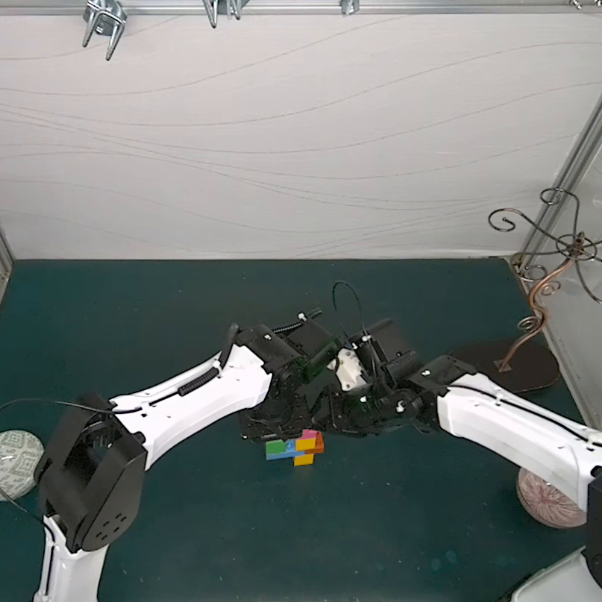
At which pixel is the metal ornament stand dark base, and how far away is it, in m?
(509, 362), 1.029 m
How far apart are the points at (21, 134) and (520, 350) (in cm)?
99.8
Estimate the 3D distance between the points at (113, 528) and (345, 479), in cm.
52.1
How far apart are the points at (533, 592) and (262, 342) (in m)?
0.414
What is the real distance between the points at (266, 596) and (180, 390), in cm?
43.4
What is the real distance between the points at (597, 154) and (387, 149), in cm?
39.2
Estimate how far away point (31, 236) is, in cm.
121.9
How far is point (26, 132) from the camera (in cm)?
101.3
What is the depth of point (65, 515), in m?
0.506
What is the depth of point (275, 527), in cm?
86.8
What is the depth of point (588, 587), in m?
0.523
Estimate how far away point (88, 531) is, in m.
0.490
